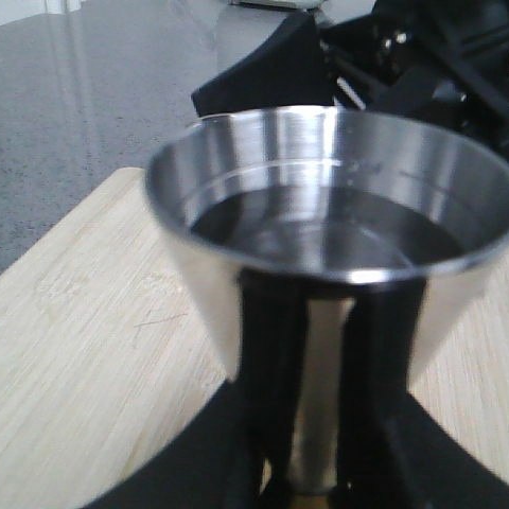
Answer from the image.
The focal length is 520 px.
[request] Give the two-axis move, ignoring depth, that centers the gripper on the jigger at (333, 203). Use cm. A rough figure will do. Leave out the unit. Count right and up as positive.
[reply] (0, 5)
